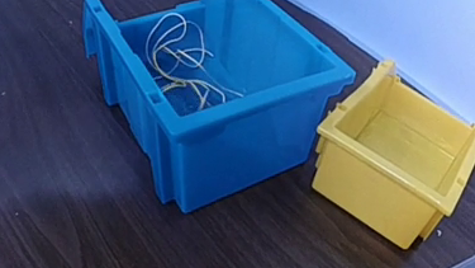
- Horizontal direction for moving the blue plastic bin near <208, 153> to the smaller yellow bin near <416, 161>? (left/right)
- right
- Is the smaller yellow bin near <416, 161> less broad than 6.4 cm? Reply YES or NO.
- NO
